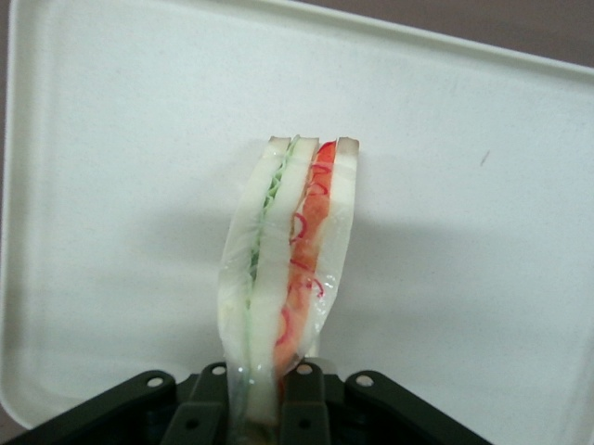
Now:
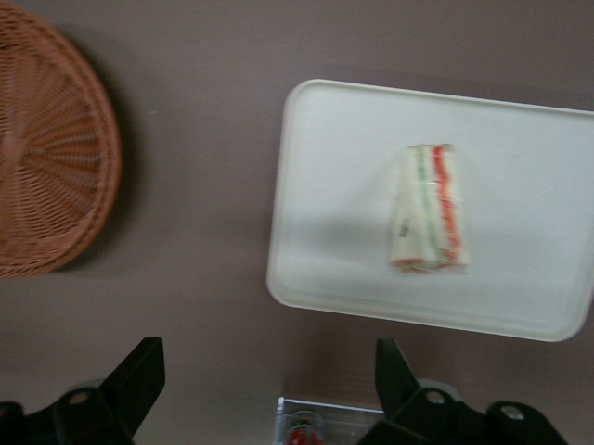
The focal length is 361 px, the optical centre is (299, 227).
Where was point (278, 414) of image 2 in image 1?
out of view
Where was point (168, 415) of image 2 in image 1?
out of view
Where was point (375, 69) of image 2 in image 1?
out of view
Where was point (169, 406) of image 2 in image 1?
out of view
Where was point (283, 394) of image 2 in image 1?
out of view
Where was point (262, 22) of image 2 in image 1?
out of view
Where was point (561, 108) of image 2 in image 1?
[565, 69]
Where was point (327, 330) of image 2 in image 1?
out of view
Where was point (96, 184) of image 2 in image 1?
out of view
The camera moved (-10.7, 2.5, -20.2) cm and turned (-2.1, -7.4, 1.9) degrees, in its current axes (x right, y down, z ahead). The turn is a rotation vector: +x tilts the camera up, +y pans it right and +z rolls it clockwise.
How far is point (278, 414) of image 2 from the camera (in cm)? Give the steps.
In image 1: out of view, so can't triangulate
Depth by eye ~ 48.7 cm
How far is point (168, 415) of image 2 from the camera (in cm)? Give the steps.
In image 1: out of view, so can't triangulate
Depth by eye ~ 50.2 cm
